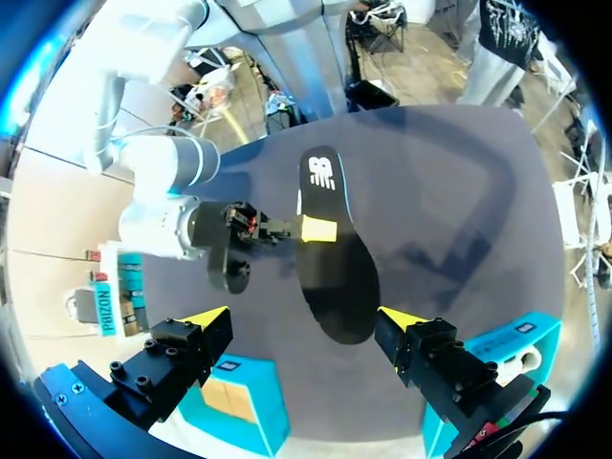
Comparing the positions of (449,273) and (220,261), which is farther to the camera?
(449,273)

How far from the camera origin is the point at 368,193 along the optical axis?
44.8cm

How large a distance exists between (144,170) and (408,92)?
1786mm

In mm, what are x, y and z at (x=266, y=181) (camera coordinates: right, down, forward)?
(-105, -145, 534)

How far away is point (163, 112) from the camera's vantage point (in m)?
1.765

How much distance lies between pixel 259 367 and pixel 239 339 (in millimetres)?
111

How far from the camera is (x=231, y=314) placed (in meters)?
0.518

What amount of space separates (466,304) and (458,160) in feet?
1.177

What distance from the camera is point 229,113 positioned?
1.710 m

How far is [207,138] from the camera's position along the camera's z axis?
1.736 meters

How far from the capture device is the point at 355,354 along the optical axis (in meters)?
0.406

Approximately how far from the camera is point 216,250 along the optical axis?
0.217 metres

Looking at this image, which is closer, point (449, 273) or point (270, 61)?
point (449, 273)

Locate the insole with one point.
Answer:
(335, 269)

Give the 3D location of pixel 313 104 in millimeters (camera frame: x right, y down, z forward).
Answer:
(38, -577, 767)

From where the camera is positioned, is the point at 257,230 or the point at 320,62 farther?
the point at 320,62

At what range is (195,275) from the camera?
0.575 meters

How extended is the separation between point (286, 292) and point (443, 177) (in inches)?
18.93
